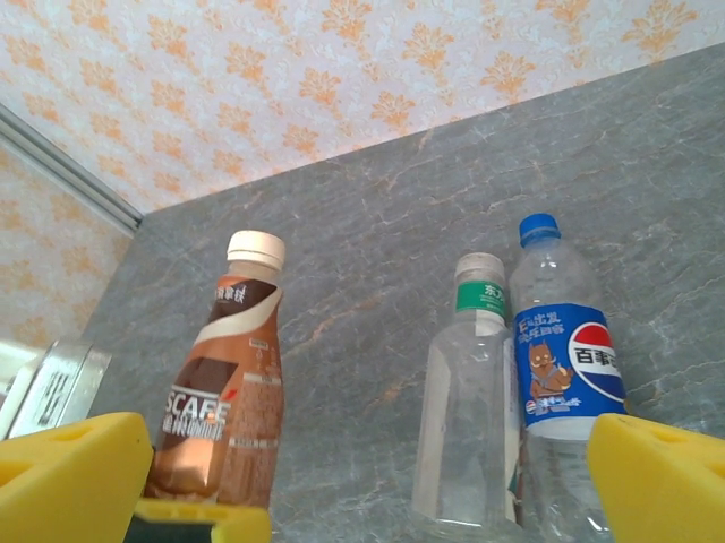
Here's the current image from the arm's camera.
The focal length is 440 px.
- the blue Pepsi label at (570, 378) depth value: 26.6 cm
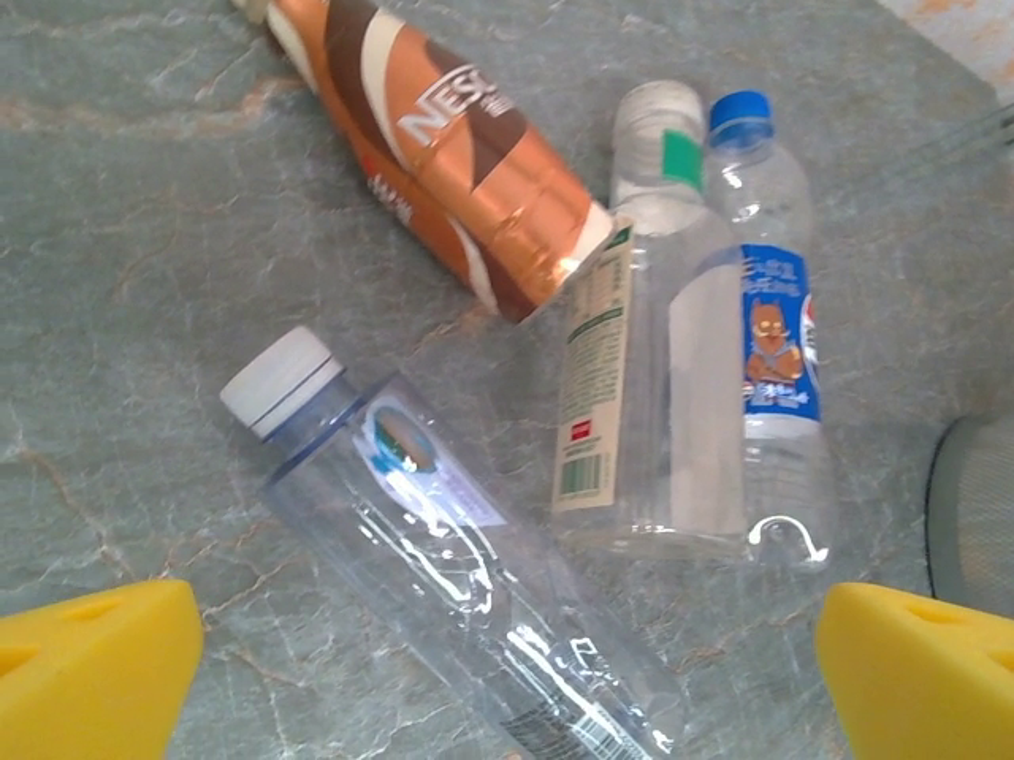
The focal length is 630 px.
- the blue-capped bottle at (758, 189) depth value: 29.2 cm
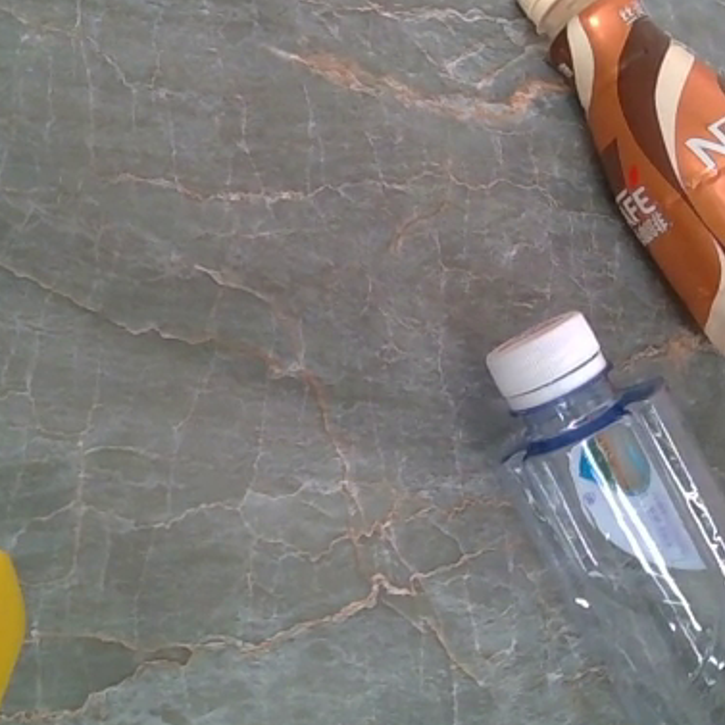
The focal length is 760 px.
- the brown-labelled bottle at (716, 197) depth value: 24.6 cm
